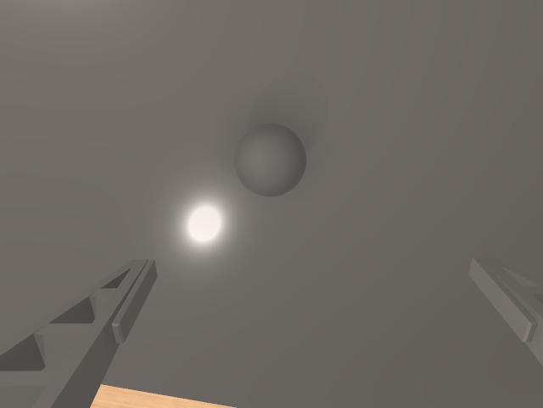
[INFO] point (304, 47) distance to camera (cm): 32.3
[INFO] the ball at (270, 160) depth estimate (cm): 30.2
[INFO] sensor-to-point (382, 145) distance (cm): 35.8
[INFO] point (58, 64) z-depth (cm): 33.8
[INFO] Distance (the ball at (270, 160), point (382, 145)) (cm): 12.4
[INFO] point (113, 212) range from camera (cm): 40.3
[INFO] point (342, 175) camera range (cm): 37.3
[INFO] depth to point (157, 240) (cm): 41.7
